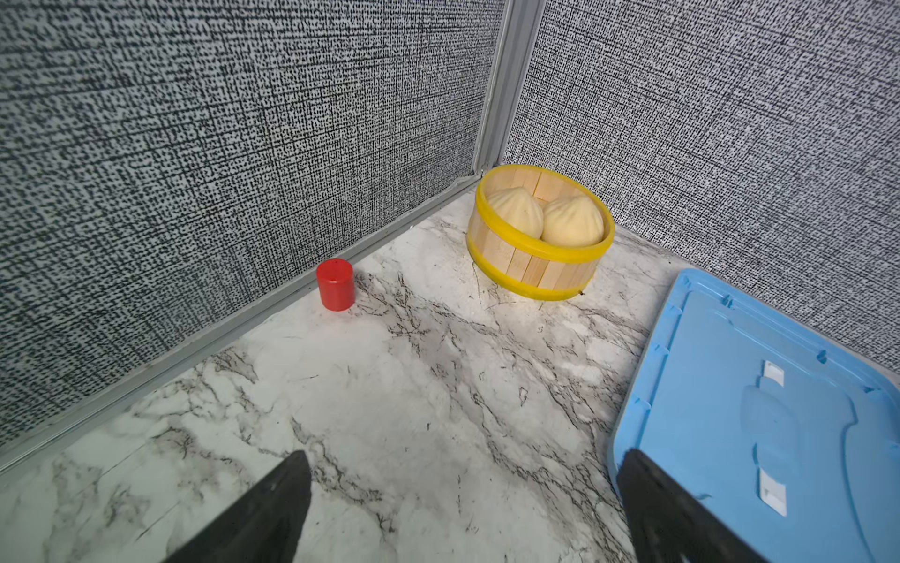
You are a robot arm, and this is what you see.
(1) Suppose the image is rotated 180 degrees. Which of the red cup or the blue lid would end up nearer the top edge?
Solution: the blue lid
(2) Would a sideways shift to the camera's right take the gripper away from or toward the red cup?
Solution: away from
(3) On the horizontal interval spanning the centers of the red cup and the blue lid, which end, left or right, is the blue lid at?
Solution: right
(4) Trimming one side off the image so that the blue lid is cut out, which side goes, the left or right?
Solution: right
